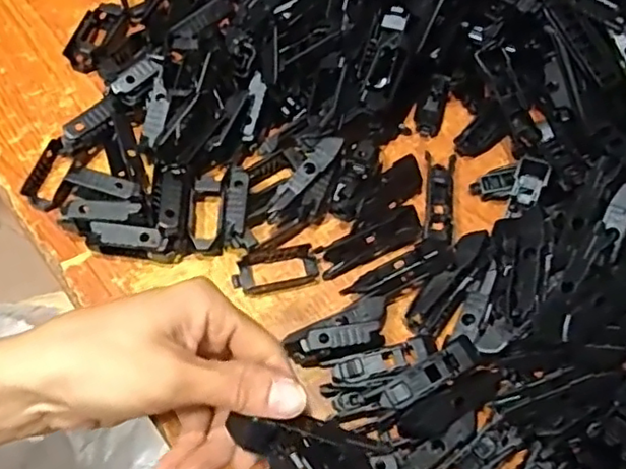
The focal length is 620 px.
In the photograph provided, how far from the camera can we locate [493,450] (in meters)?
0.33

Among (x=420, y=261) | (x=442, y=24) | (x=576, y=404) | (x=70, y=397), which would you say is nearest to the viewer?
(x=70, y=397)

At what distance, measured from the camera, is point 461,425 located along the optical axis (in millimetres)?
334

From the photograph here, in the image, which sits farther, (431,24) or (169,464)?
(431,24)

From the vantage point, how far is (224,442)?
0.862 ft

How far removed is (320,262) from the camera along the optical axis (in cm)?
38.3

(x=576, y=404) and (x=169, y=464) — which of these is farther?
(x=576, y=404)

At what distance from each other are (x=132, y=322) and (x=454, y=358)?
0.584 feet

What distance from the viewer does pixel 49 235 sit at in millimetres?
380

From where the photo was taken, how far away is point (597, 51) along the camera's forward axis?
0.38 metres

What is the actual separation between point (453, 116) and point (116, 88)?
0.747ft

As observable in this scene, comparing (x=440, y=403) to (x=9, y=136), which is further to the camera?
(x=9, y=136)

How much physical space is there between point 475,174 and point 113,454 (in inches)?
13.58

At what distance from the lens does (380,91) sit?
0.40 m

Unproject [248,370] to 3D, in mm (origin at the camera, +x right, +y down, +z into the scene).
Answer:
(-26, 54, 247)

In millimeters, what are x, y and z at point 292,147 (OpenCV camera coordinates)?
(-13, -56, 399)

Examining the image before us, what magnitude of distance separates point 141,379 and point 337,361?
5.58 inches

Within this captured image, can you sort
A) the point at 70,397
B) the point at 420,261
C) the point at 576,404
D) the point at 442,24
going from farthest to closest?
the point at 442,24
the point at 420,261
the point at 576,404
the point at 70,397

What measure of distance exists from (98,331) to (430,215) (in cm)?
23.0

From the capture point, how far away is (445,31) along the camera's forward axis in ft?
1.32

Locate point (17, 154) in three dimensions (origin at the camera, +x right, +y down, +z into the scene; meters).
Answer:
(-0.191, -0.052, 0.399)

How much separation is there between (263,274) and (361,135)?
109 millimetres

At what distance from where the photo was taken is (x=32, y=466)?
0.38 meters
